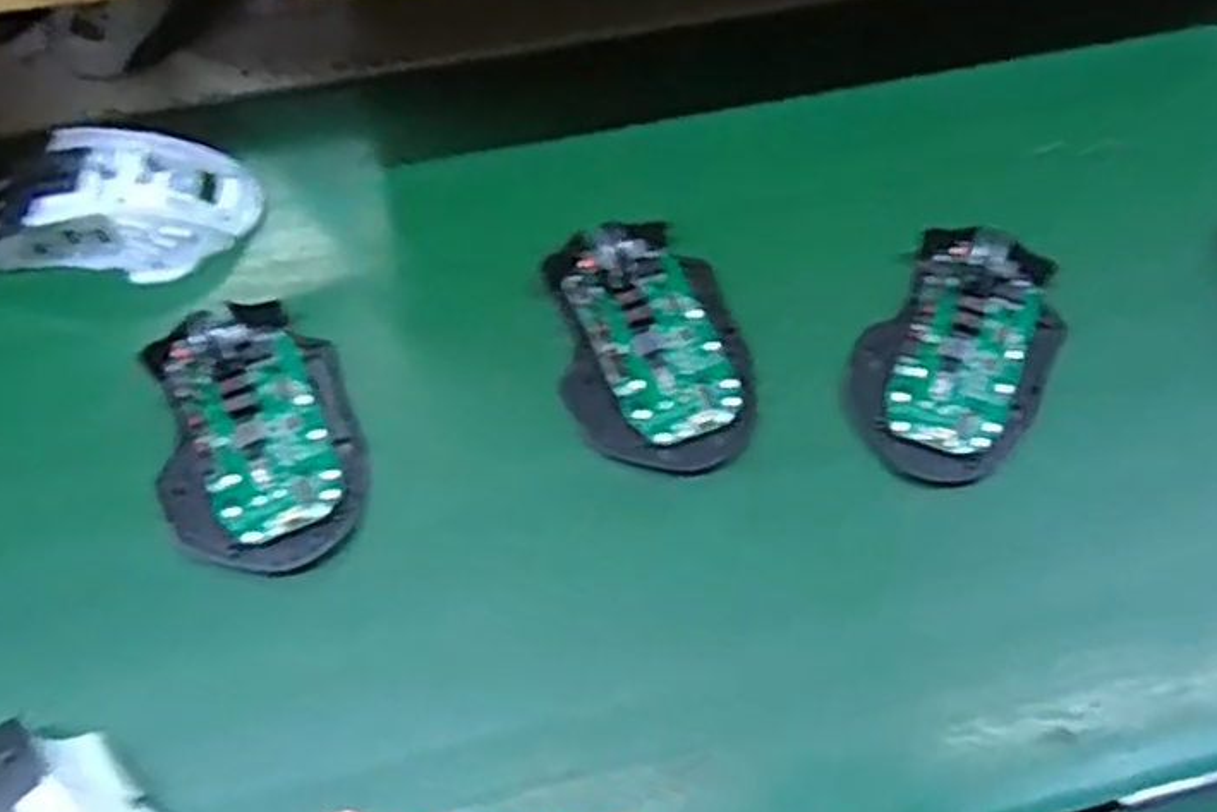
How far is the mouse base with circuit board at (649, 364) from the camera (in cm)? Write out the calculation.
Endpoints: (653, 221), (653, 471)
Actual span ≈ 10.1 cm
Span in pixels = 471 - 221 = 250 px
Focal length ≈ 1090 px
Depth = focal length * actual span / span in pixels = 1090 * 10.1 / 250 = 44.0 cm
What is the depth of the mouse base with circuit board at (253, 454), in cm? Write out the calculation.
Endpoints: (264, 301), (264, 576)
Actual span ≈ 10.5 cm
Span in pixels = 576 - 301 = 275 px
Depth = focal length * actual span / span in pixels = 1090 * 10.5 / 275 = 41.6 cm
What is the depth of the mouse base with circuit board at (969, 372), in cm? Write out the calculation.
Endpoints: (1031, 249), (893, 473)
Actual span ≈ 10.5 cm
Span in pixels = sqrt((1031 - 893)^2 + (473 - 249)^2) = 263 px
Depth = focal length * actual span / span in pixels = 1090 * 10.5 / 263 = 43.5 cm
